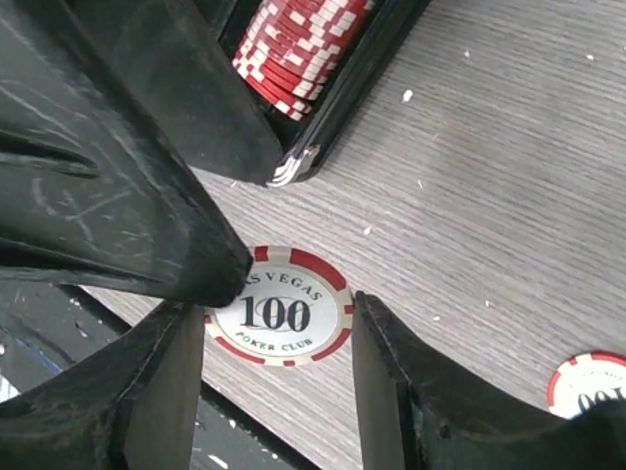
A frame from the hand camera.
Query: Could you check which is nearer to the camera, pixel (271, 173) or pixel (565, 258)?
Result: pixel (271, 173)
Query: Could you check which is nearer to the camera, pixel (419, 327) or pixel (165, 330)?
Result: pixel (165, 330)
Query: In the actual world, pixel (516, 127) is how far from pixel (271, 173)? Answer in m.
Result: 0.116 m
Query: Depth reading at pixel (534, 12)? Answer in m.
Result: 0.222 m
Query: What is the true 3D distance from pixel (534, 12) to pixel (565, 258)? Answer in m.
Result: 0.093 m
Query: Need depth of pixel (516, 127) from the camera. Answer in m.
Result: 0.232 m
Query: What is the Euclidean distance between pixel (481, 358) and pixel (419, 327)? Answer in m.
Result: 0.029 m
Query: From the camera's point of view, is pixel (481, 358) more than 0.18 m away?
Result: yes
